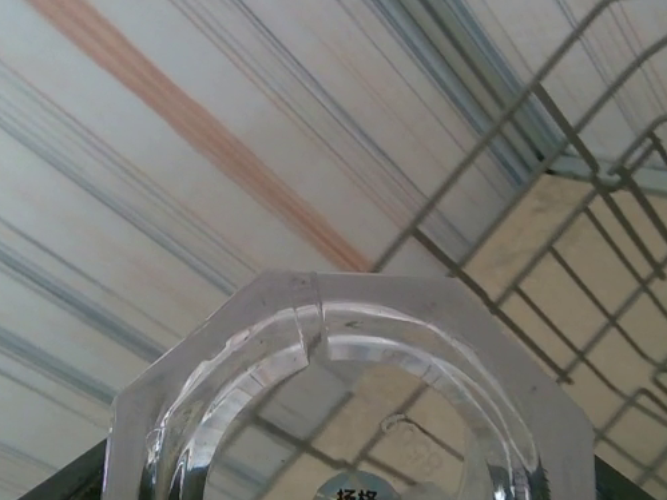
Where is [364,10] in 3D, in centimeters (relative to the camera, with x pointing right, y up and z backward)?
(3.2, 25.0, -55.9)

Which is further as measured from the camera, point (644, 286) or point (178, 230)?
point (178, 230)

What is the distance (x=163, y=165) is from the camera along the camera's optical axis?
54.3cm

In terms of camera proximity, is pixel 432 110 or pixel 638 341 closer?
pixel 638 341

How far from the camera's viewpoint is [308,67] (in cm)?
55.8

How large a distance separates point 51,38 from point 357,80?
0.975 ft

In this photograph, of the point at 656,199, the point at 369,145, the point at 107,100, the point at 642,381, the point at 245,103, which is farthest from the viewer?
the point at 369,145

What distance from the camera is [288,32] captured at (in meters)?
0.543

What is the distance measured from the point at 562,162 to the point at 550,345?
0.261 metres

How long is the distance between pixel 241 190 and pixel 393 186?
17.9 centimetres

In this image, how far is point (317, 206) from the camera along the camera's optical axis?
605 mm

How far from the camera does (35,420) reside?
573 mm

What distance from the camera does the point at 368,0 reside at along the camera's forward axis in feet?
1.829

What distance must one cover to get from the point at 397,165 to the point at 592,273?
0.249 metres

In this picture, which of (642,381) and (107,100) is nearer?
(642,381)

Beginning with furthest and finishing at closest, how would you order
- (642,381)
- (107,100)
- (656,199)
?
(107,100)
(656,199)
(642,381)

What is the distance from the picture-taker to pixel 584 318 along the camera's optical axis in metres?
0.444

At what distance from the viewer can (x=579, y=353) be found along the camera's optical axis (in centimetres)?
41.1

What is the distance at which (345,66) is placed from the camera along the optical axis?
570 mm

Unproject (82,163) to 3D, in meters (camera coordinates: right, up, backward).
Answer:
(-0.246, 0.084, -0.519)

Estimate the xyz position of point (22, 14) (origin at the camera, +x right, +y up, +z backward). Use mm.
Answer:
(-275, 208, -472)

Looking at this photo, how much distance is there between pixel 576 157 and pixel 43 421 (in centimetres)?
67.7

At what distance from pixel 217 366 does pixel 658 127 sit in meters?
0.512
